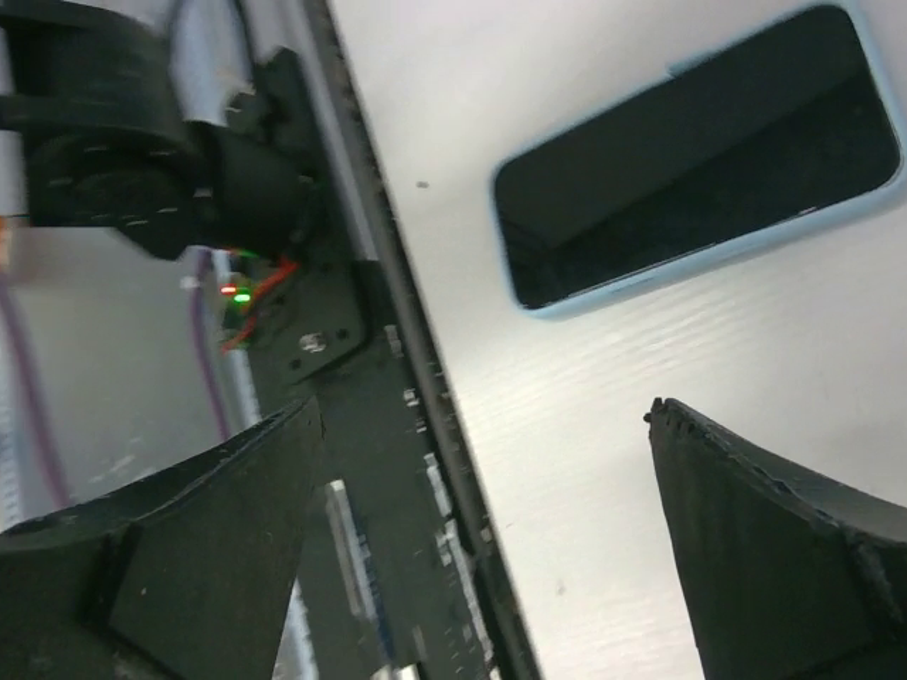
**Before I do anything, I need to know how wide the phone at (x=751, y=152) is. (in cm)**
In reality, the phone at (x=751, y=152) is 7.2 cm wide.

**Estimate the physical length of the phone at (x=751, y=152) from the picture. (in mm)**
From one end to the other, the phone at (x=751, y=152) is roughly 146 mm.

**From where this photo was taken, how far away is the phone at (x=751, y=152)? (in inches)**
The depth of the phone at (x=751, y=152) is 8.4 in.

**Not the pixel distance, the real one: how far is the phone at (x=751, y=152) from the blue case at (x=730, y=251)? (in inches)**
From the phone at (x=751, y=152) to the blue case at (x=730, y=251) it is 1.4 in.

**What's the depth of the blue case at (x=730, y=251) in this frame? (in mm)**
From where the picture was taken, the blue case at (x=730, y=251) is about 218 mm away.

